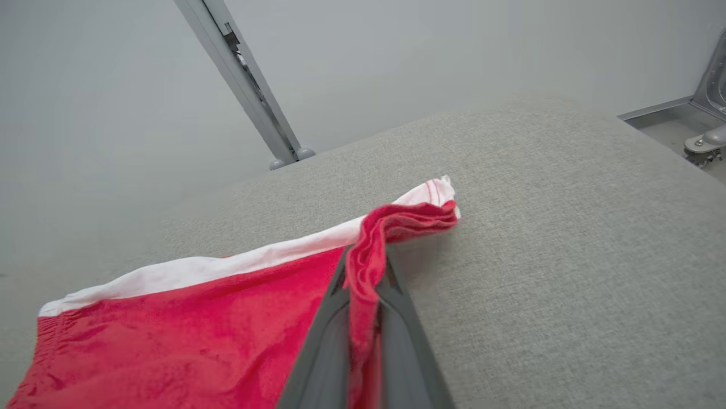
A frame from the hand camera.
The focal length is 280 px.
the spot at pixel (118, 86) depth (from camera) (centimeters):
49.5
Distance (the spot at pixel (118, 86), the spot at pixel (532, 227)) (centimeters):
68.3
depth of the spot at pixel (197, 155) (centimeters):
60.6
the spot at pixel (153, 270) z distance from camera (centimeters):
20.8
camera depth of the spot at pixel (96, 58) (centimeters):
46.1
